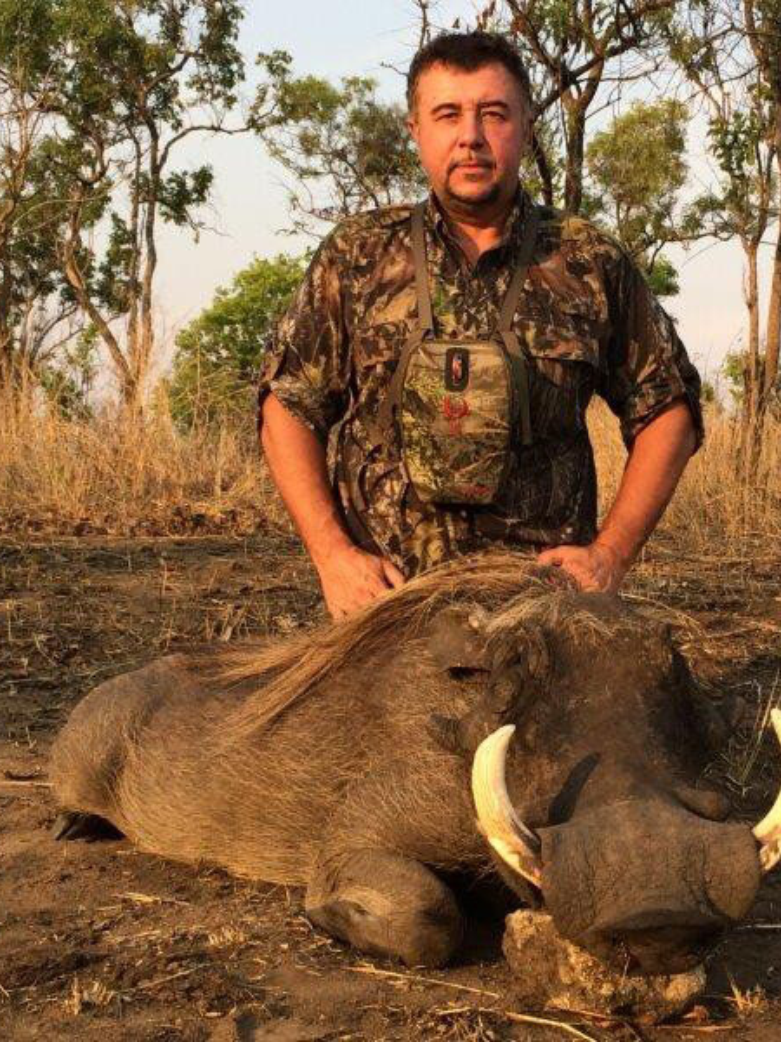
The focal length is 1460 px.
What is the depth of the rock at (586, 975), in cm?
240.8
